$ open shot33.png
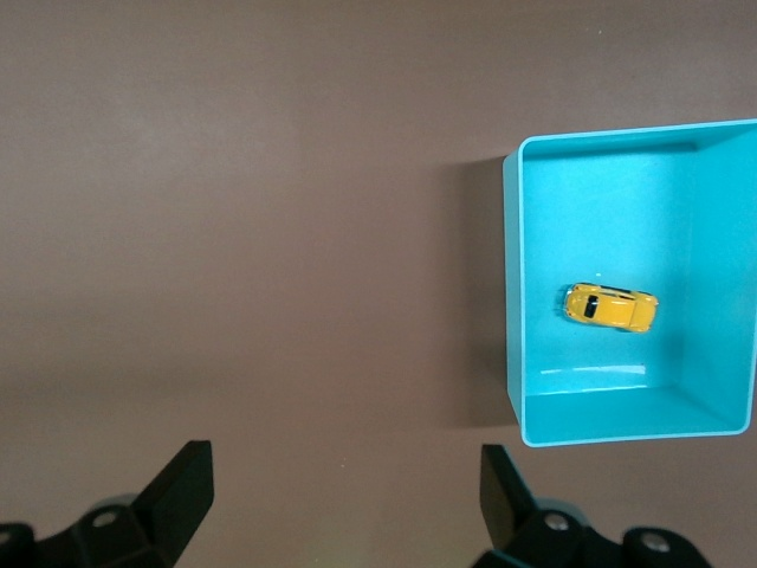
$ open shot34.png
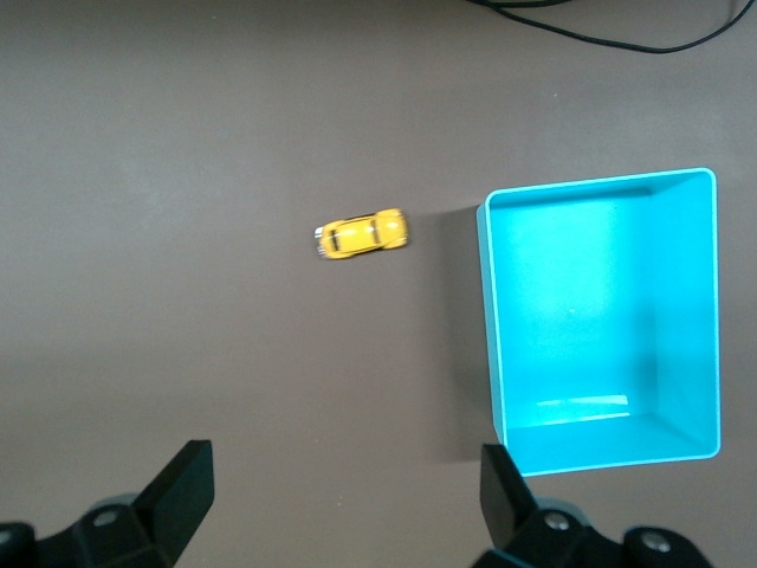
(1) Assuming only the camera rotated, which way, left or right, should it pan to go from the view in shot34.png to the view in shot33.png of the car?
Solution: left
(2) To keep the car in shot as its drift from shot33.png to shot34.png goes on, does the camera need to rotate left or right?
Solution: left
